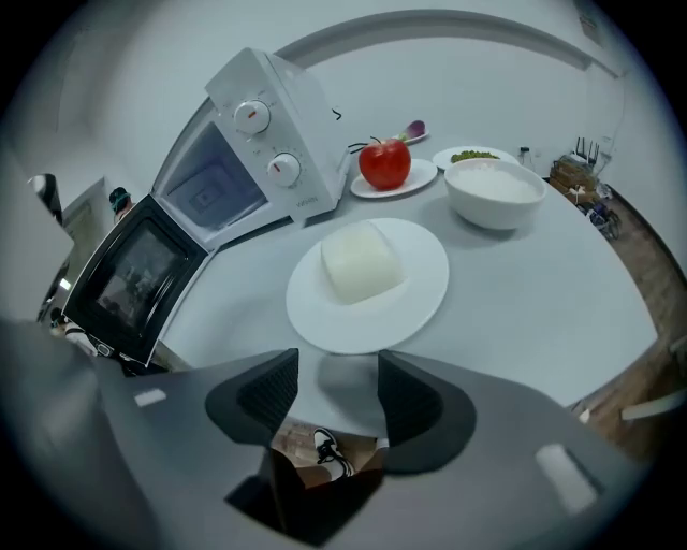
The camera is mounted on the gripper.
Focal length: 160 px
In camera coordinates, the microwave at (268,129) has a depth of 146 mm.
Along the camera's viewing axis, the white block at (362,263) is 124 mm out.
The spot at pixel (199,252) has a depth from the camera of 365 mm.
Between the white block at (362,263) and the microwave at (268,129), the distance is 194 mm.
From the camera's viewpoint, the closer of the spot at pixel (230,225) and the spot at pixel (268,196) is the spot at pixel (268,196).
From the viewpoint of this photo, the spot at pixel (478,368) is 77 mm away.
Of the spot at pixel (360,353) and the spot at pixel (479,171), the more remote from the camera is the spot at pixel (479,171).
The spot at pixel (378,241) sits 124 mm from the camera.
